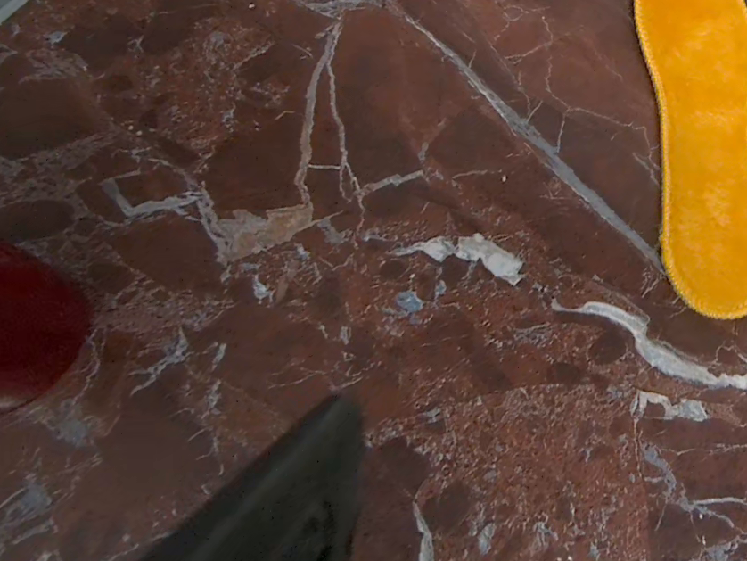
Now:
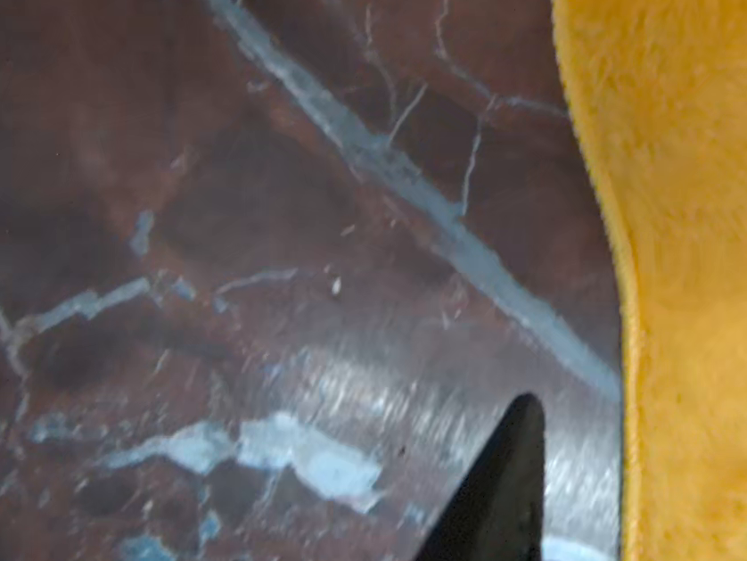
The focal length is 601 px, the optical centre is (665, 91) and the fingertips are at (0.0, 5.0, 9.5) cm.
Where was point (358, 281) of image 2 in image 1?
[513, 177]
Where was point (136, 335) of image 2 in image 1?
[415, 195]
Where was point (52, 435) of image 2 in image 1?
[371, 238]
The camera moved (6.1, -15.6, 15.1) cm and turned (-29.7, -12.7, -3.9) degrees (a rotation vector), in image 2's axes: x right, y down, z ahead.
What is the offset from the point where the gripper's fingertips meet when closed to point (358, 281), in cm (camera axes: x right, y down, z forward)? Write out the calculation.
Match in image 1: (513, 177)
Lens distortion: small
Without the rotation = (513, 177) rotated by (29.7, 12.7, 3.9) degrees = (652, -152)
Parallax in y = -152 - 281 = -433 px
Pixels from centre = -152 - 91 = -243 px
Depth = (focal length * move down - pixels from centre * move ahead) / parallax = (601 * (-15.6) - (-243) * 15.1) / (-433) = (-9375.6 - (-3669.3)) / (-433) = -5706.3 / (-433) = 13.2 cm
Right of the camera: about -6.7 cm
Down from the camera: about 3.9 cm
Offset = (right, down, depth) - fingertips = (-6.7, 3.9, 13.2) - (0.0, 5.0, 9.5) = (-6.7, -1.1, 3.7) cm
Is that point where the fingertips would close? no
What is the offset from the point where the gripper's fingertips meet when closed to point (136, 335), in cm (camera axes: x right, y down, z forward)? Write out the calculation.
Match in image 1: (415, 195)
Lens distortion: small
Without the rotation = (415, 195) rotated by (29.7, 12.7, 3.9) degrees = (558, -137)
Parallax in y = -137 - 335 = -472 px
Pixels from centre = -137 - 91 = -228 px
Depth = (focal length * move down - pixels from centre * move ahead) / parallax = (601 * (-15.6) - (-228) * 15.1) / (-472) = (-9375.6 - (-3442.8)) / (-472) = -5932.8 / (-472) = 12.6 cm
Right of the camera: about -11.1 cm
Down from the camera: about 4.8 cm
Offset = (right, down, depth) - fingertips = (-11.1, 4.8, 12.6) - (0.0, 5.0, 9.5) = (-11.1, -0.2, 3.1) cm
Is that point where the fingertips would close? no
